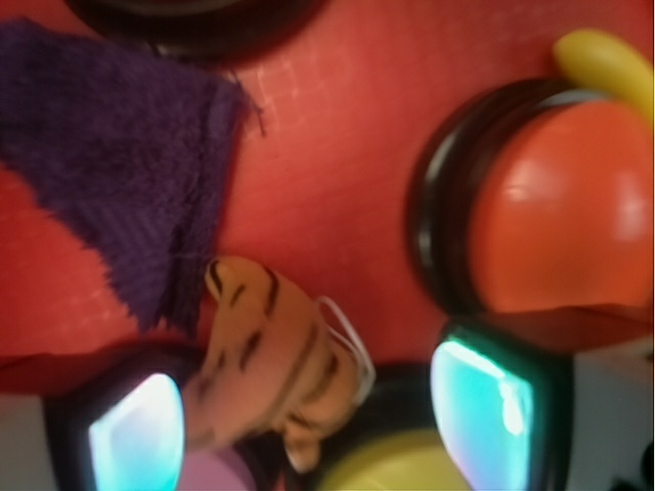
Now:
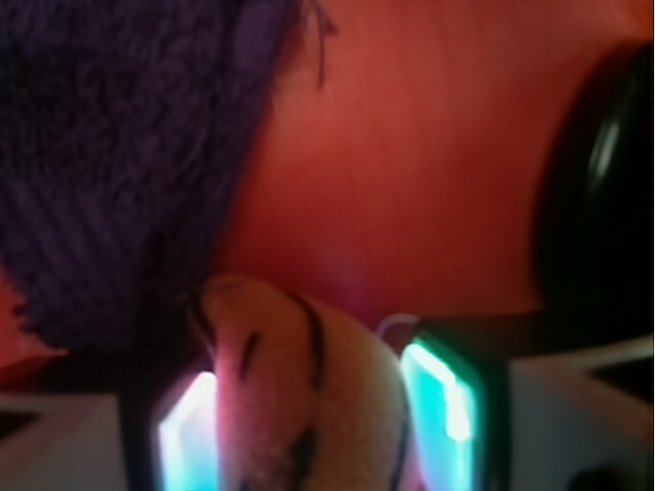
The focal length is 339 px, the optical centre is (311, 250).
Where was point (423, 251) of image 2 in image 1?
[331, 245]
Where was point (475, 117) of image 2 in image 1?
[362, 162]
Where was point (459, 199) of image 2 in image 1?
[353, 213]
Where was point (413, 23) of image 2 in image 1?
[321, 106]
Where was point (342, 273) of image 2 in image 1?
[279, 257]
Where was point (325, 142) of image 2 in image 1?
[268, 177]
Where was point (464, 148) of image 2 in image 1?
[355, 181]
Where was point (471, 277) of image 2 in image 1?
[365, 263]
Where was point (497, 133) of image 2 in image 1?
[378, 172]
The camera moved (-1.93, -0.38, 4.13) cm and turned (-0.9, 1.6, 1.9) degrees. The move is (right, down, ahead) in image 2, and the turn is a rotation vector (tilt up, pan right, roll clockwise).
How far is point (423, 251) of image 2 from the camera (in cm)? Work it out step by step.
In image 1: (331, 245)
Lens distortion: small
With the camera's turn undone = (331, 245) rotated by (0.9, -1.6, -1.9) degrees = (321, 239)
Disparity in x = 321 − 423 = -102 px
Pixels from centre = 321 − 311 = 10 px
Depth = (focal length × move right − pixels from centre × move ahead) / disparity = (339 × (-1.93) − 10 × 4.13) / (-102) = (-654.27 − 41.3) / (-102) = -695.57 / (-102) = 6.8 cm
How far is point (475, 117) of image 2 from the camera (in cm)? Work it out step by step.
In image 1: (362, 162)
Lens distortion: small
With the camera's turn undone = (362, 162) rotated by (0.9, -1.6, -1.9) degrees = (350, 155)
Disparity in x = 350 − 475 = -125 px
Pixels from centre = 350 − 311 = 39 px
Depth = (focal length × move right − pixels from centre × move ahead) / disparity = (339 × (-1.93) − 39 × 4.13) / (-125) = (-654.27 − 161.07) / (-125) = -815.34 / (-125) = 6.5 cm
